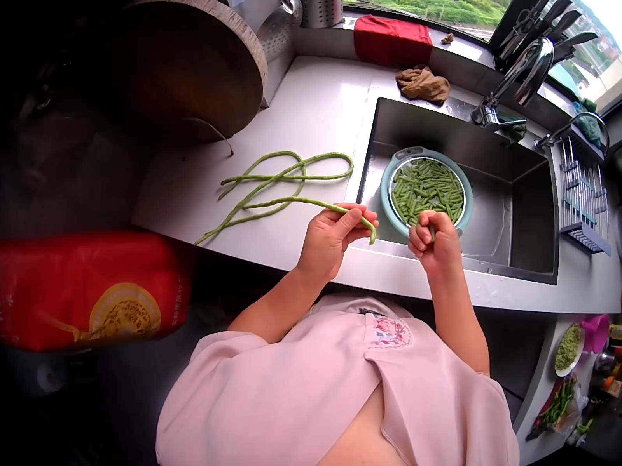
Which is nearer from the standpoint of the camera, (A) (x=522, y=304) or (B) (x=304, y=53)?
(A) (x=522, y=304)

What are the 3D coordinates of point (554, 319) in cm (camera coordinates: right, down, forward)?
(70.6, 27.0, 38.8)

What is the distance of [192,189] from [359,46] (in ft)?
1.78

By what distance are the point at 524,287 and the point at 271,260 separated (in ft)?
1.91

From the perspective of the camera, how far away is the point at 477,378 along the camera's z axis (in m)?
0.18

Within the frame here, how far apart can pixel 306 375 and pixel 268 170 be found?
0.39 m

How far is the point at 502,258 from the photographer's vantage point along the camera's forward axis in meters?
0.57

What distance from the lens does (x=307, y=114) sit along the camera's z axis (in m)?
0.51

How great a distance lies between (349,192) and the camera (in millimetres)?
460

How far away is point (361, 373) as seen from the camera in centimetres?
20.5

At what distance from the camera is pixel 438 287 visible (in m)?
0.32

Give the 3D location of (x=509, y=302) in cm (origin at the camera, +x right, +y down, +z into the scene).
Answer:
(43.5, 16.1, 37.9)

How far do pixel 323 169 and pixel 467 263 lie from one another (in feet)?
1.16

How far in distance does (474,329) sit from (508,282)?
20.6 cm

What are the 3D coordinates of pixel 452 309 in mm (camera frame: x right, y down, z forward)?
(206, 116, 296)

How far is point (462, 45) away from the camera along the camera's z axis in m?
0.50

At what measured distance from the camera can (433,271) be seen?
0.32m

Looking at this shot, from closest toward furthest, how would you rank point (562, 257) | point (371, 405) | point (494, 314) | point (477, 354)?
point (371, 405) → point (477, 354) → point (562, 257) → point (494, 314)

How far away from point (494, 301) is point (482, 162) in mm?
548

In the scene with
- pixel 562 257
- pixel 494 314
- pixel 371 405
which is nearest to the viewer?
pixel 371 405

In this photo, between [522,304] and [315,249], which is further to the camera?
[522,304]

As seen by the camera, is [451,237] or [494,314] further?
[494,314]

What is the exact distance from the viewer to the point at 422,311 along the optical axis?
0.45 meters
